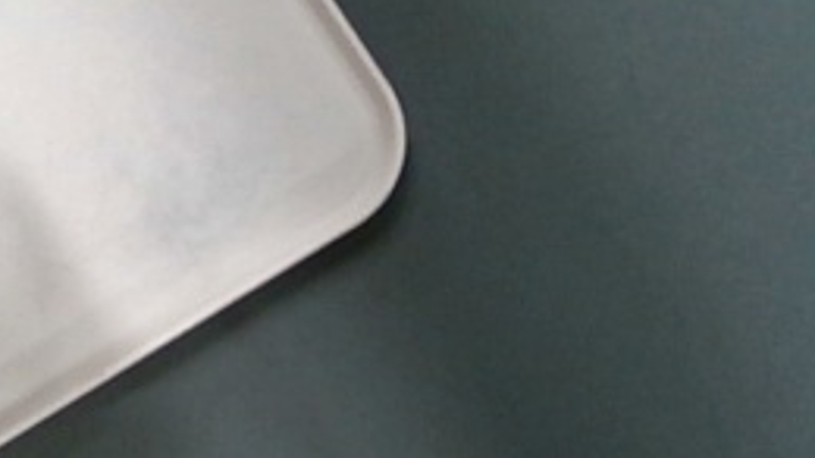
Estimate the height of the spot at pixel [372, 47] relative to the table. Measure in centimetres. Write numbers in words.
Zero centimetres.
